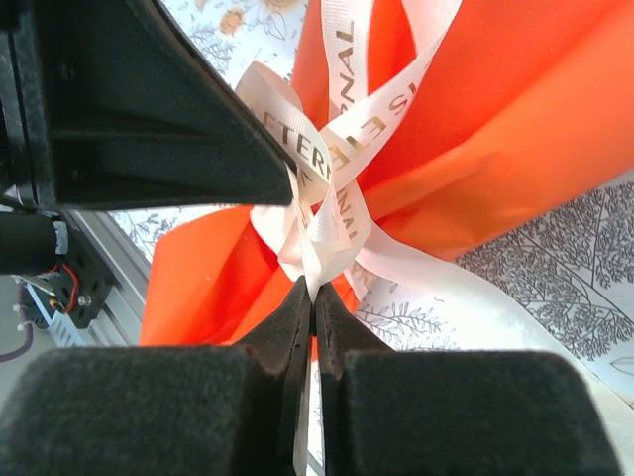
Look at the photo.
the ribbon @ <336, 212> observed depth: 14.1 cm
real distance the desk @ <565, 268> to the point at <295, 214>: 13.8 cm
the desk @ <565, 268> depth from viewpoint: 19.0 cm
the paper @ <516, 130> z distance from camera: 14.5 cm
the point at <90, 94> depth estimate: 11.4 cm
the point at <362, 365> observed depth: 3.4 cm
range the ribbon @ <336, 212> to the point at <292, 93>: 4.8 cm
